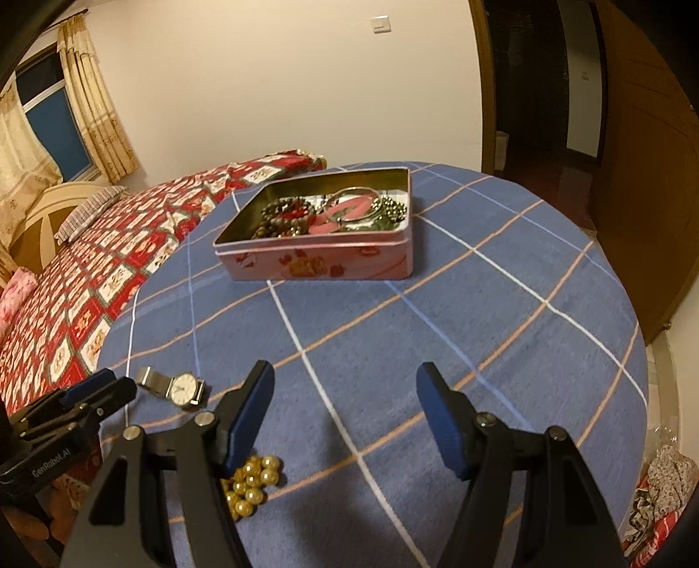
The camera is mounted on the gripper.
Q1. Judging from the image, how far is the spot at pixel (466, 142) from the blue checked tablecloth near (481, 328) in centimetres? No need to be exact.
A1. About 131 cm.

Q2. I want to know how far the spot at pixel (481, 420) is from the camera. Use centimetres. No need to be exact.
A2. About 7 cm.

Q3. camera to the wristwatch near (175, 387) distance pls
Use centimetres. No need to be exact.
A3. About 18 cm.

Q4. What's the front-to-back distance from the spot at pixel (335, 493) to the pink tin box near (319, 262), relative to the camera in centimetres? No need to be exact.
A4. About 11 cm.

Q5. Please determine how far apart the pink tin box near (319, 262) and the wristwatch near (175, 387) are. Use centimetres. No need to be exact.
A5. About 16 cm.

